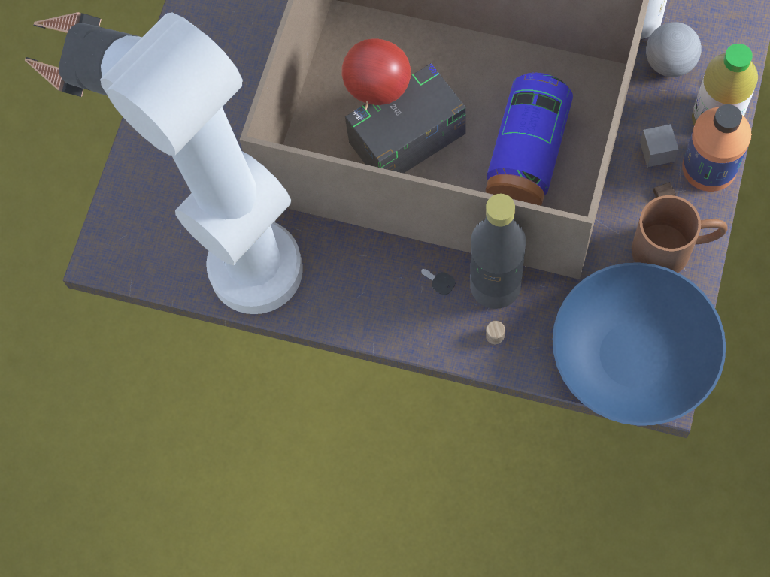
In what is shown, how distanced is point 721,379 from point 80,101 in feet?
4.278

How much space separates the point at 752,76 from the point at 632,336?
1.080ft

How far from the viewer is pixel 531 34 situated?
180.8 centimetres

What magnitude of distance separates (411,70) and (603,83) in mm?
239

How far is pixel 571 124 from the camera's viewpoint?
5.853ft

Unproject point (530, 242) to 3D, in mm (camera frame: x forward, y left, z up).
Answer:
(1653, -166, 53)

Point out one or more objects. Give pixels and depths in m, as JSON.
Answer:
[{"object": "bottle", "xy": [716, 148], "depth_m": 1.655}, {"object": "block", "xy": [659, 145], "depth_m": 1.734}]

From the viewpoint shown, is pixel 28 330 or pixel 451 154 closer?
pixel 451 154

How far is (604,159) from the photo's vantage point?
1.582m

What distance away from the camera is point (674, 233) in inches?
67.96

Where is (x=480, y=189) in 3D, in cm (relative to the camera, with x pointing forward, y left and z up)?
(175.9, -11.5, 12.0)

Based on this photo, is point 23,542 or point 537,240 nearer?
point 537,240

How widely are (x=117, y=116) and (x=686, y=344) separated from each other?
144.3 centimetres

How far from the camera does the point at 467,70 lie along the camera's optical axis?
5.962 ft

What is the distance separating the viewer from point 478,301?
1.709 m

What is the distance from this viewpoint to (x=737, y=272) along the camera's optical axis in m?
2.591

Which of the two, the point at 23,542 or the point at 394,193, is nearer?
the point at 394,193

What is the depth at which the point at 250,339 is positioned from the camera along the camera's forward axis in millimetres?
2592
